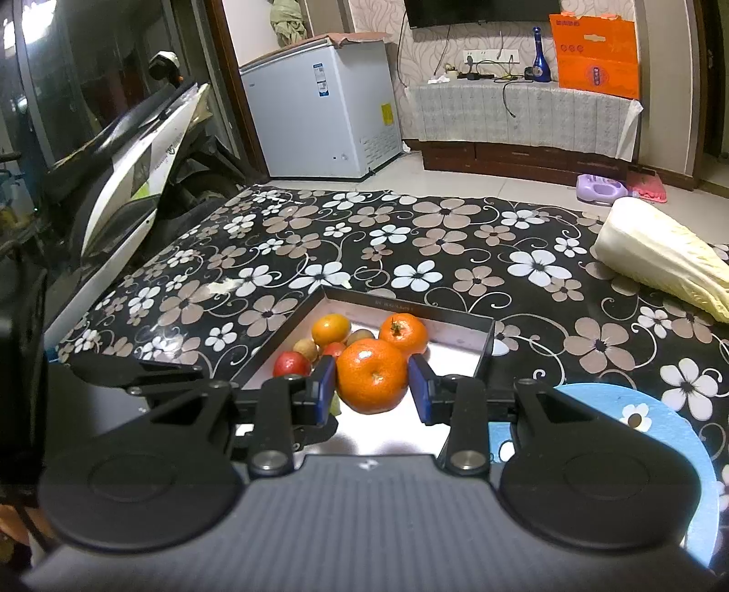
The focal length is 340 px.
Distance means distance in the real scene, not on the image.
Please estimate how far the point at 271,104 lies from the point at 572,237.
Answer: 205.2cm
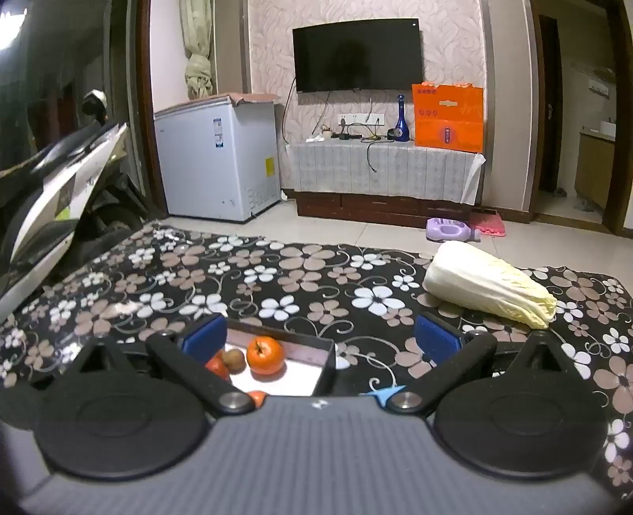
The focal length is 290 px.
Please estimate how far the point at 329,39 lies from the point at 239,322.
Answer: 214.7cm
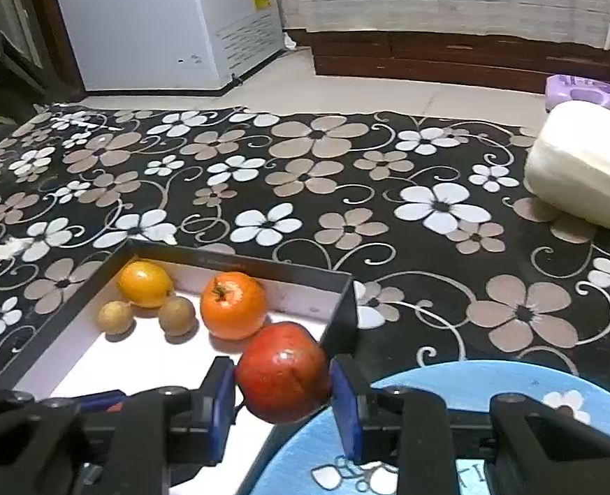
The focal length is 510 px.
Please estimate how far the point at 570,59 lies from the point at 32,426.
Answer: 179.4cm
